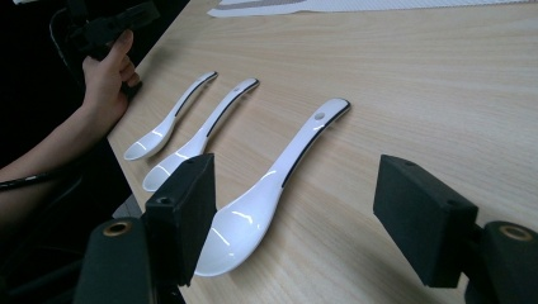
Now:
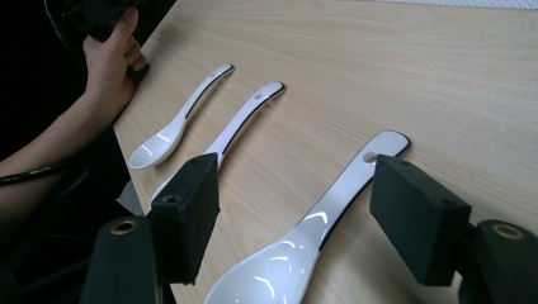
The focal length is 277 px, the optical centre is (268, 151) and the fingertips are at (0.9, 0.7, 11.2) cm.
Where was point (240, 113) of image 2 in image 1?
[220, 104]
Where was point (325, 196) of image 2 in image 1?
[284, 151]
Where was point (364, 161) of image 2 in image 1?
[315, 119]
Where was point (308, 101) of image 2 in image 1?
[277, 89]
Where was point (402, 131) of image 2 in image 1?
[344, 97]
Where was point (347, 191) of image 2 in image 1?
[301, 143]
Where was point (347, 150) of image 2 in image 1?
[305, 118]
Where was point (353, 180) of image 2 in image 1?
[306, 135]
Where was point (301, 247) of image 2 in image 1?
[267, 188]
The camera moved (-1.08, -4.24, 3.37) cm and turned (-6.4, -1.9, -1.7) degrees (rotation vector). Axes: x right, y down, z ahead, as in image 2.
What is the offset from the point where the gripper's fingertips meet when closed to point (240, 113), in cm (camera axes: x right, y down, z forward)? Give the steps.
Same point in image 1: (220, 104)
Lens distortion: small
Without the rotation = (220, 104) rotated by (6.4, 1.9, 1.7) degrees = (230, 70)
Shift in y = 70 - 113 = -43 px
Pixels from centre = 70 - 151 = -81 px
Depth = (focal length · move down - pixels from centre · move ahead) / shift = (277 · (-4.24) - (-81) · 3.37) / (-43) = (-1174.48 - (-272.97)) / (-43) = -901.51 / (-43) = 21.0 cm
Right of the camera = (x - centre x) · depth / focal length = (240 - 268) · 21.0 / 277 = -2.1 cm
Down from the camera = (y - centre y) · depth / focal length = (113 - 151) · 21.0 / 277 = -2.9 cm
From the fingertips = (right, down, depth) - fingertips = (-2.1, -2.9, 21.0) - (0.9, 0.7, 11.2) = (-3.0, -3.6, 9.8) cm
Would closing now pinch that exact spot? no
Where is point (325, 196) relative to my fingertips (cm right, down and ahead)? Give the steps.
Same point in image 1: (284, 151)
Lens distortion: small
Without the rotation = (284, 151) rotated by (6.4, 1.9, 1.7) degrees = (294, 121)
Shift in y = 121 - 196 = -75 px
Pixels from centre = 121 - 151 = -30 px
Depth = (focal length · move down - pixels from centre · move ahead) / shift = (277 · (-4.24) - (-30) · 3.37) / (-75) = (-1174.48 - (-101.1)) / (-75) = -1073.38 / (-75) = 14.3 cm
Right of the camera = (x - centre x) · depth / focal length = (325 - 268) · 14.3 / 277 = 2.9 cm
Down from the camera = (y - centre y) · depth / focal length = (196 - 151) · 14.3 / 277 = 2.3 cm
From the fingertips = (right, down, depth) - fingertips = (2.9, 2.3, 14.3) - (0.9, 0.7, 11.2) = (2.0, 1.6, 3.1) cm
Would closing now pinch that exact spot? no
